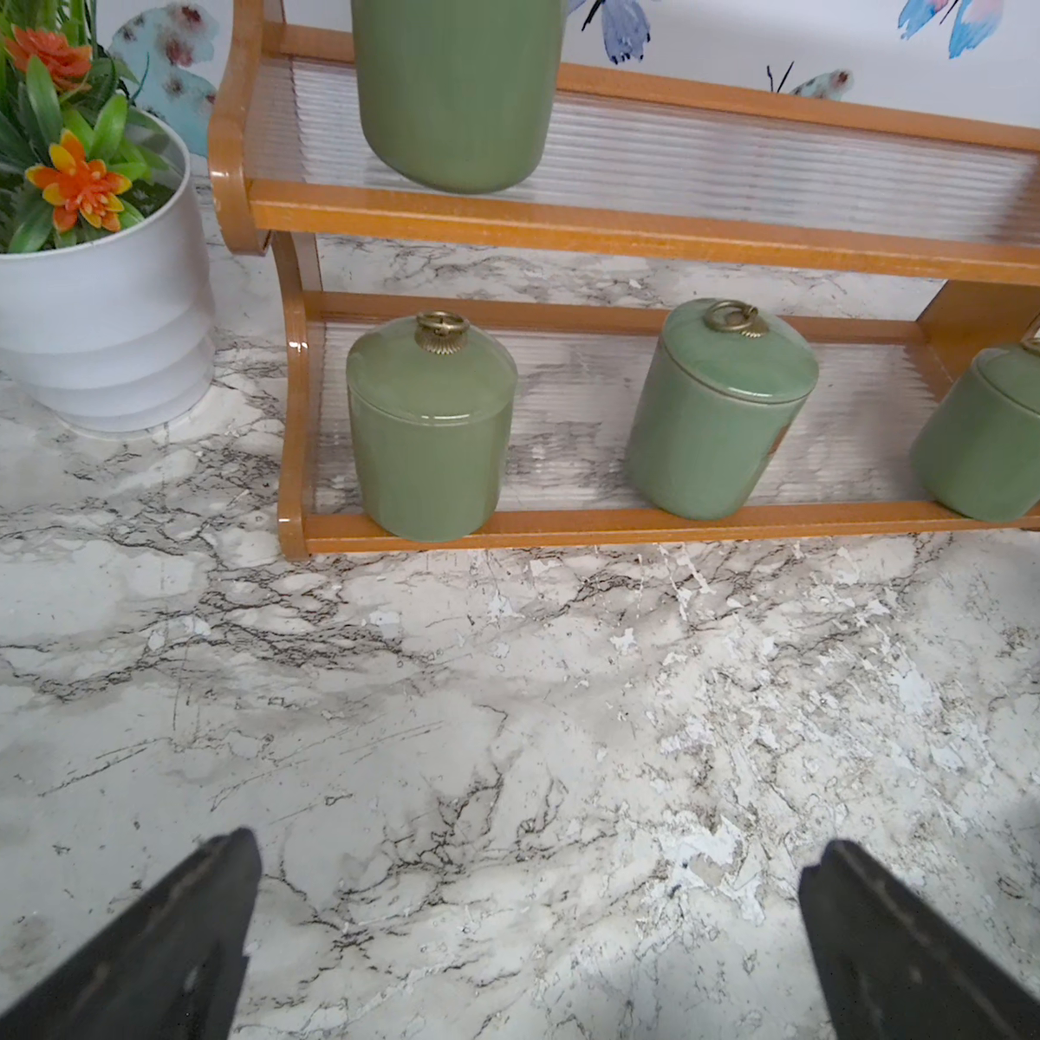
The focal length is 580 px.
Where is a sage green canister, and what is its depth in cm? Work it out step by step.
Pixel: (427, 370)
Edge pixels: (425, 313), (447, 540)
Apparent span = √((447 − 425)² + (540 − 313)²) = 228 px
Real span ≈ 9.9 cm
Depth = focal length × real span ÷ apparent span = 580 × 9.9 ÷ 228 = 25.2 cm
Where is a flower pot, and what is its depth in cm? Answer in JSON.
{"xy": [93, 319], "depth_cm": 26.0}
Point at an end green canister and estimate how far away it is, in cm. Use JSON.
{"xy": [1029, 409], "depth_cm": 30.8}
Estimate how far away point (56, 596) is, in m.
0.278
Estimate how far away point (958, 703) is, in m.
0.322
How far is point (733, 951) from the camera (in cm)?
24.4
